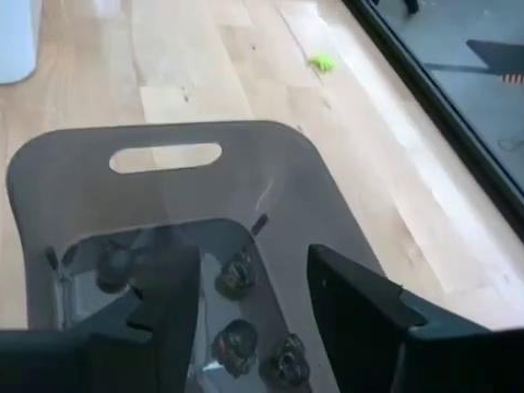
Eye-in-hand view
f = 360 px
| the grey tray at x=170, y=191 from gripper fingertips | 9.8 cm |
